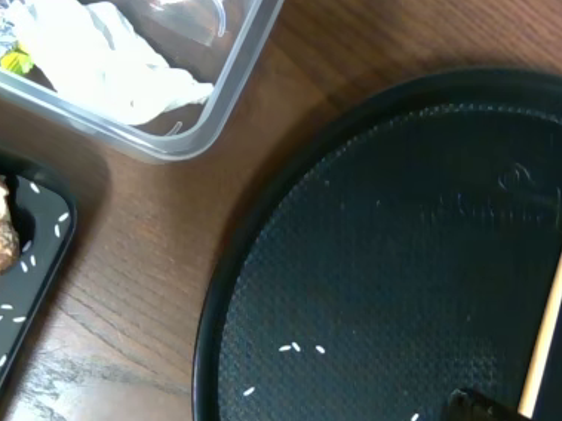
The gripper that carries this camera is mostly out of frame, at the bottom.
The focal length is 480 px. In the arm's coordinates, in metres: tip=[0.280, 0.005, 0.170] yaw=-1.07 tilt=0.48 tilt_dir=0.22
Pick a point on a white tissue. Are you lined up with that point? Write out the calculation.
White tissue: pixel (108, 73)
Going straight down, the gripper lands at: (167, 307)
Error right in the image ~ -0.033 m
Error up in the image ~ 0.122 m
Image right, in the arm's axes = (cos(yaw), sin(yaw)) = (cos(-1.07), sin(-1.07)) = (0.480, -0.877)
Image up, in the arm's axes = (-sin(yaw), cos(yaw)) = (0.877, 0.480)
Move = error right * image right + error up * image up = -0.033 * (0.480, -0.877) + 0.122 * (0.877, 0.480) = (0.091, 0.088) m
Target = tip + move = (0.280, 0.005) + (0.091, 0.088) = (0.371, 0.093) m
Distance to move = sqrt(0.091**2 + 0.088**2) = 0.127 m
Lined up (within 0.02 m)? 0.127 >= 0.02, so no
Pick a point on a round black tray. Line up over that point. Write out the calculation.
Round black tray: pixel (387, 263)
Going straight down, the gripper lands at: (167, 307)
Error right in the image ~ 0.129 m
Error up in the image ~ 0.026 m
Image right, in the arm's axes = (cos(yaw), sin(yaw)) = (cos(-1.07), sin(-1.07)) = (0.480, -0.877)
Image up, in the arm's axes = (-sin(yaw), cos(yaw)) = (0.877, 0.480)
Move = error right * image right + error up * image up = 0.129 * (0.480, -0.877) + 0.026 * (0.877, 0.480) = (0.085, -0.101) m
Target = tip + move = (0.280, 0.005) + (0.085, -0.101) = (0.365, -0.096) m
Distance to move = sqrt(0.085**2 + (-0.101)**2) = 0.132 m
Lined up before moving (within 0.02 m)? 0.132 >= 0.02, so no
